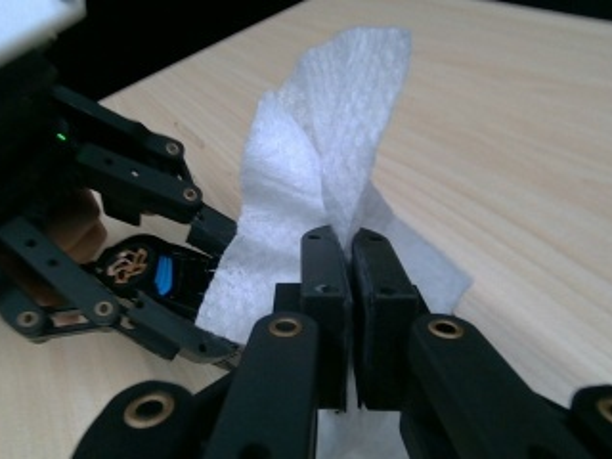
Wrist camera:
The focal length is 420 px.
Compute the depth of point (12, 29) in camera coordinates. A rough figure will do.
Somewhere near 10 cm.

Need depth of point (333, 29) from the camera. A rough figure will do.
About 42 cm from the camera.

Camera distance of point (31, 262)? A rough figure will do.
14 cm, roughly.

farther from camera: point (199, 287) than point (437, 60)? (Y/N)
N

